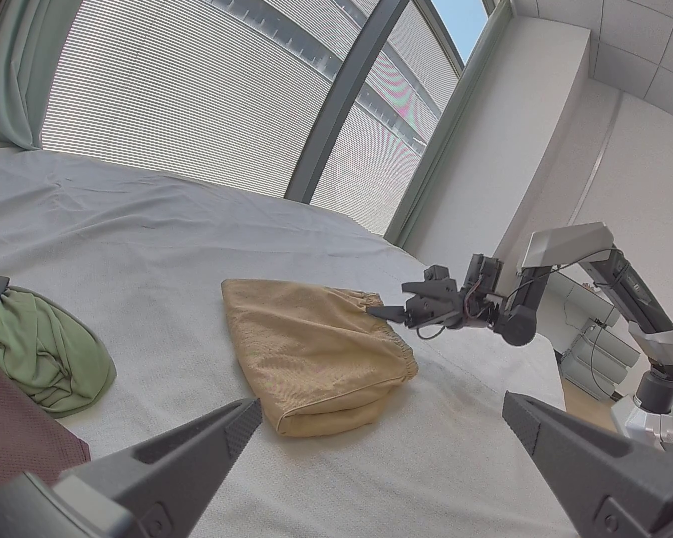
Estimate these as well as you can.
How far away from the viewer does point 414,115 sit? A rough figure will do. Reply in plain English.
I'd say 1.7 metres.
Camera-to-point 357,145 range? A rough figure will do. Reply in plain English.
1.6 metres, roughly.
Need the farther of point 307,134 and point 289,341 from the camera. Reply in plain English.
Point 307,134 is deeper.
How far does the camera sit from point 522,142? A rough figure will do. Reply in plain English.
I'd say 1.6 metres.
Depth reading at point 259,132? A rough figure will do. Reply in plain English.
I'd say 1.2 metres.
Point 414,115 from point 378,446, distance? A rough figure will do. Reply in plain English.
Looks like 2.1 metres.
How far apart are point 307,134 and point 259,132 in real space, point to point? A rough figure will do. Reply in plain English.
Approximately 0.3 metres.
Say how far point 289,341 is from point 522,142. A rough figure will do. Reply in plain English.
Estimated: 2.3 metres.
